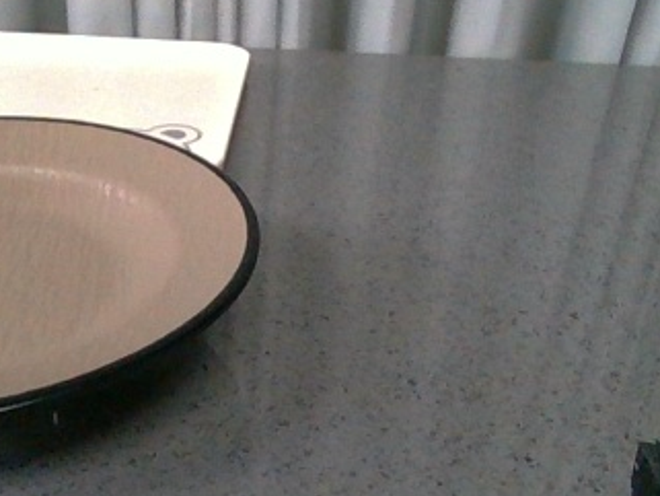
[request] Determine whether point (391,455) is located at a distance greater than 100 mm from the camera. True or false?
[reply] true
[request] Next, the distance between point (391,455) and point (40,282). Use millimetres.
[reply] 148 mm
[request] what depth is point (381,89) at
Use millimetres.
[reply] 631 mm
